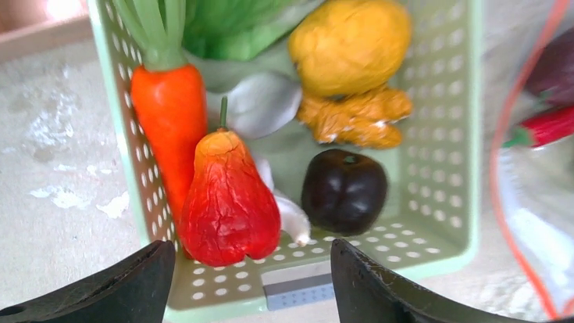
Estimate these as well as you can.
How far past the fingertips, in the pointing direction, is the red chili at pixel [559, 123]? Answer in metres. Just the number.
0.145
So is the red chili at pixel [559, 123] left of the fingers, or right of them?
right
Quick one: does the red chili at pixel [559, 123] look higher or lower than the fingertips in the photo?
higher
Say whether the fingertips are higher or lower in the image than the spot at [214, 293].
higher
